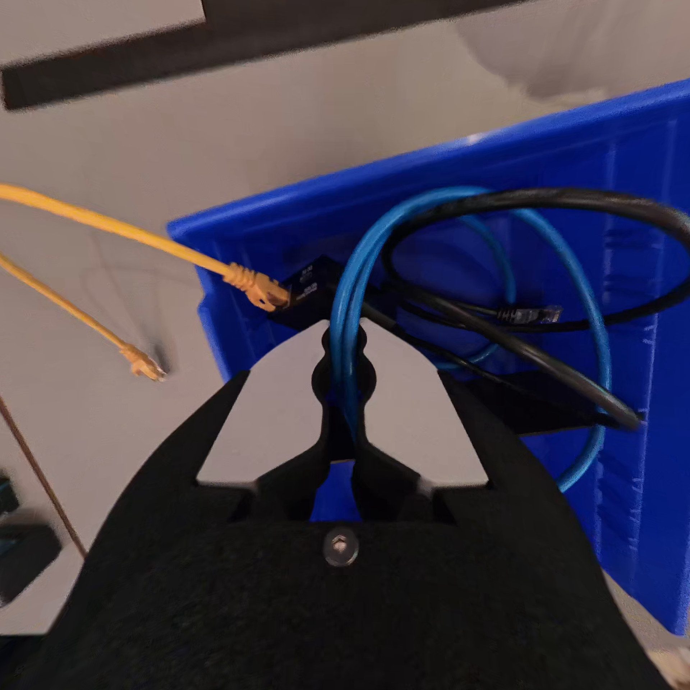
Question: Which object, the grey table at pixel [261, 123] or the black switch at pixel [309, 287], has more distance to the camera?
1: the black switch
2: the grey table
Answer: 2

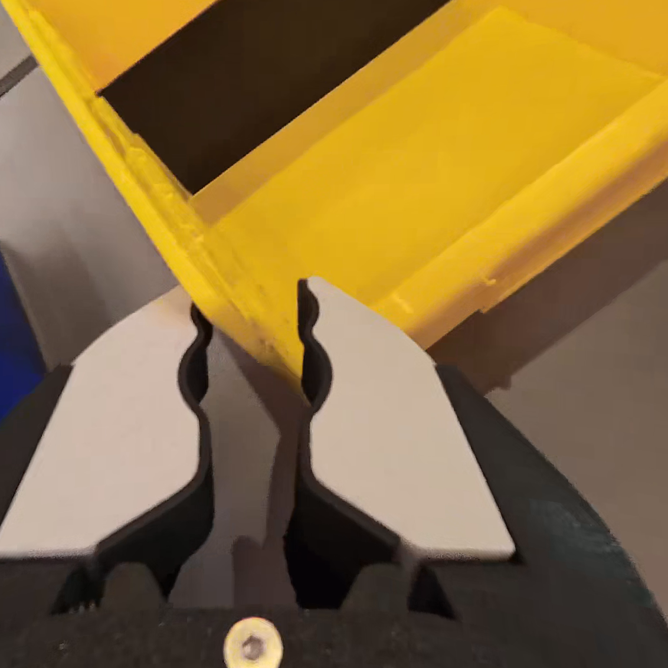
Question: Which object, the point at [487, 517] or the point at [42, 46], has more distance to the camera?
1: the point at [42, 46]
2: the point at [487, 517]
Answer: 1

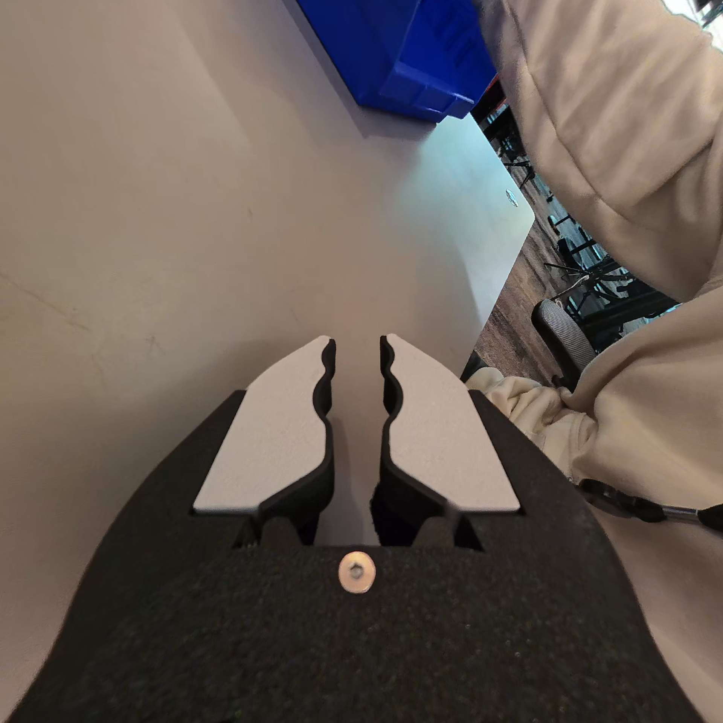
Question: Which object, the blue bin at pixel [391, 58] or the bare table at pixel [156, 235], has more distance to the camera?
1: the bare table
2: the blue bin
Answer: 2

